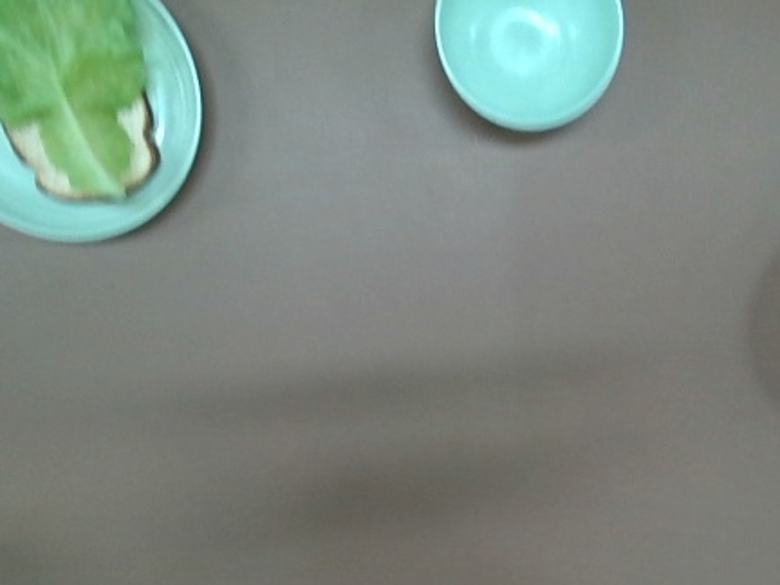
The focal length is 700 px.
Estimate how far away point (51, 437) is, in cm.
57.4
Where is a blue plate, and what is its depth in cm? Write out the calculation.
Pixel: (528, 20)
Opposite edges: (437, 42), (622, 42)
Size in pixels = 622 - 437 = 185 px
True size ≈ 13.3 cm
Depth = focal length · true size / size in pixels = 700 · 13.3 / 185 = 50.3 cm
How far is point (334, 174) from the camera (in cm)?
54.8
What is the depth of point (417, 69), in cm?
53.7
